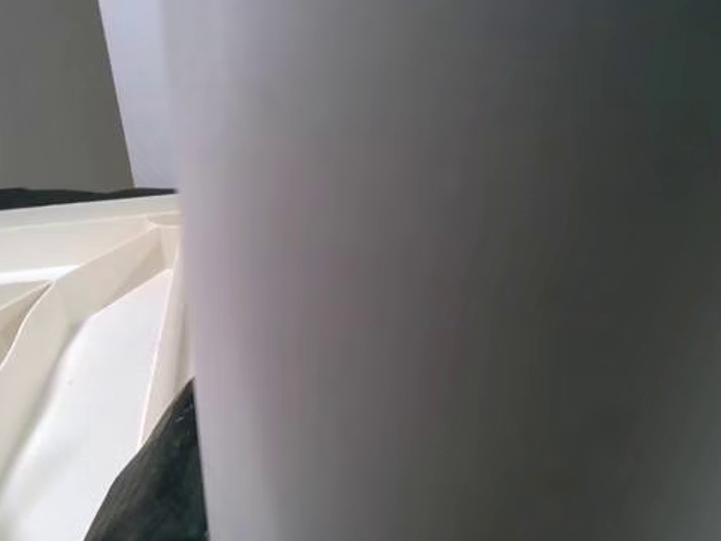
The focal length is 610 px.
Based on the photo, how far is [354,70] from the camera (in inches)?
1.63

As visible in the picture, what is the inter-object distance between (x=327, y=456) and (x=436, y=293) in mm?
17

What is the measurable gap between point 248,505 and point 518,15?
1.75 inches

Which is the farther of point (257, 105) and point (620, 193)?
point (257, 105)

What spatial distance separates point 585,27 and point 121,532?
61 millimetres

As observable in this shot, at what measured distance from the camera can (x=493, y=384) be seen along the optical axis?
4.5 centimetres

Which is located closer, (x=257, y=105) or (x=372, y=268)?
(x=372, y=268)

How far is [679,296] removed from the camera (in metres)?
0.04

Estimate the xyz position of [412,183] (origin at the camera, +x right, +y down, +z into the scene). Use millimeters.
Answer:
(3, -6, 41)

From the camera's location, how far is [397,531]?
0.05 m

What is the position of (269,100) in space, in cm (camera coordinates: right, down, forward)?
(-0.9, -1.7, 6.1)

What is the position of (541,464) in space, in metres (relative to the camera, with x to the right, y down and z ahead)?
(0.014, 0.015, 0.047)

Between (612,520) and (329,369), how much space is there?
2.6 cm

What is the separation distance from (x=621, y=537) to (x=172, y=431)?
0.05 metres

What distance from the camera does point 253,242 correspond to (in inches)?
1.95

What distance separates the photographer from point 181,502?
6.3 cm

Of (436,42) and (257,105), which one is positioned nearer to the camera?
(436,42)

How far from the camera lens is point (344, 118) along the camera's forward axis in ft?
0.14

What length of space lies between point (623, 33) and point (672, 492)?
3.5 cm

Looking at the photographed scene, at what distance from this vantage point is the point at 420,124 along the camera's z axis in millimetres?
40

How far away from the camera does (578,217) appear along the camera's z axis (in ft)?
0.13
